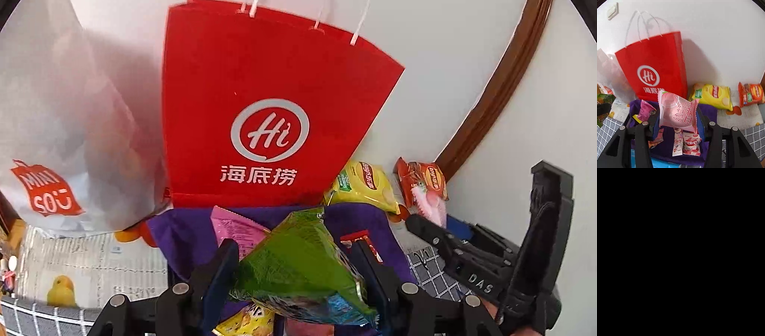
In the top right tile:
Q1. Depth of the spot at pixel (644, 30) from the viewer?
A1. Approx. 23.9 cm

Q2. am i right that the strawberry packet seen at (692, 145) is further from camera than the yellow chip bag seen at (714, 98)
A2. No

Q3. distance camera the pink packet seen at (677, 110)
A3. Approx. 9.5 cm

